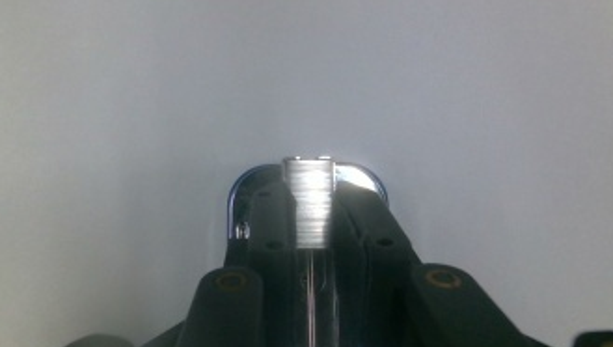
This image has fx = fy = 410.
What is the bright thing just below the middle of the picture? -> It is a shiny silver piece with fine ridges across it.
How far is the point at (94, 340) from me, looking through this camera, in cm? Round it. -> Measured from the camera, the point at (94, 340) is 6 centimeters away.
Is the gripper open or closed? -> It looks mostly closed, with its fingers close together.
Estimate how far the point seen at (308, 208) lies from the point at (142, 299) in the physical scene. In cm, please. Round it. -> Between the point at (142, 299) and the point seen at (308, 208), the distance is 9 centimeters.
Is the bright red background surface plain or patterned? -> It's plain, but pale grey, not red.
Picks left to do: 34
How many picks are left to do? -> There are 34 picks left to do.
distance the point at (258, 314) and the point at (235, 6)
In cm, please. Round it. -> distance from the point at (258, 314) to the point at (235, 6) is roughly 15 centimeters
